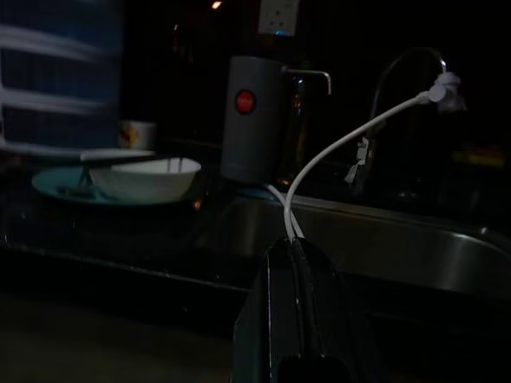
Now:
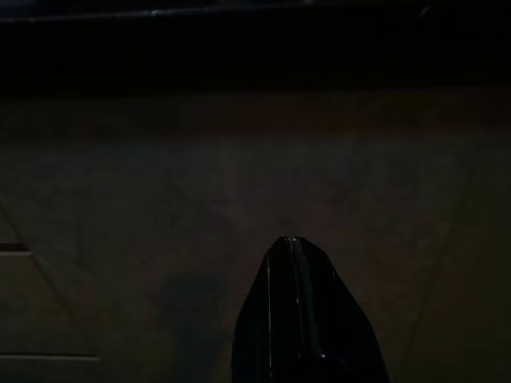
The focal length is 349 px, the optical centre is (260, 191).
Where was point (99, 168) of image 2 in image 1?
[41, 362]
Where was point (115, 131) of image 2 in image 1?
[68, 335]
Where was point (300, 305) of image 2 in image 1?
on the gripper
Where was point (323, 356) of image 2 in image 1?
on the gripper
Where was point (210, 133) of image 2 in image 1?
[153, 357]
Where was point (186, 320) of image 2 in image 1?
out of view
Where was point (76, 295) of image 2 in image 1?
out of view
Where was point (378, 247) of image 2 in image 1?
out of view
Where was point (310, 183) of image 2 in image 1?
out of view
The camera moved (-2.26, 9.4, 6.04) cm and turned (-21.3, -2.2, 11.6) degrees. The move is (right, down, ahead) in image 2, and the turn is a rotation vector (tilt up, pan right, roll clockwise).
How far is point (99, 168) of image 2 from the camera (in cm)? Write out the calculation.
Match in image 1: (41, 362)
Lens distortion: small
Without the rotation = (41, 362) rotated by (21.3, 2.2, -11.6) degrees = (104, 252)
Disparity in y = 252 - 168 = 84 px
Pixels from centre = 252 - 191 = 61 px
Depth = (focal length * move down - pixels from centre * move ahead) / disparity = (349 * 9.4 - 61 * 6.04) / 84 = (3280.6 - 368.44) / 84 = 2912.16 / 84 = 34.7 cm
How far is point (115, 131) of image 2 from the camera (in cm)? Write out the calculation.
Match in image 1: (68, 335)
Lens distortion: small
Without the rotation = (68, 335) rotated by (21.3, 2.2, -11.6) degrees = (118, 227)
Disparity in y = 227 - 131 = 96 px
Pixels from centre = 227 - 191 = 36 px
Depth = (focal length * move down - pixels from centre * move ahead) / disparity = (349 * 9.4 - 36 * 6.04) / 96 = (3280.6 - 217.44) / 96 = 3063.16 / 96 = 31.9 cm
